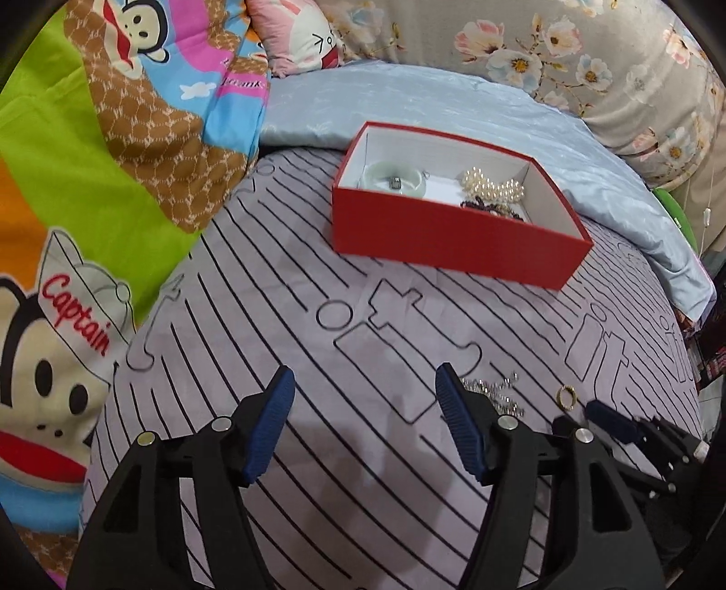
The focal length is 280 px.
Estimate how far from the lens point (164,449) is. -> ~6.1 centimetres
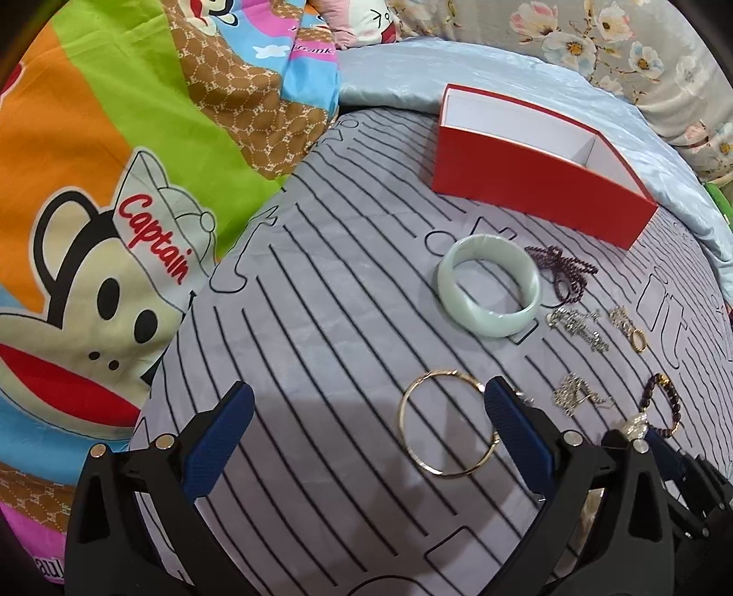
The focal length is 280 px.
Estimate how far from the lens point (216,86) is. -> ~22.0 centimetres
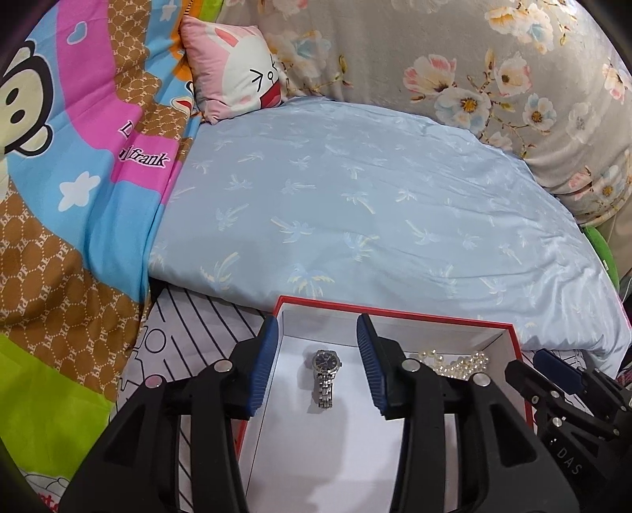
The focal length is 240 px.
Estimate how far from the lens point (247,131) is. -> ~48.0 centimetres
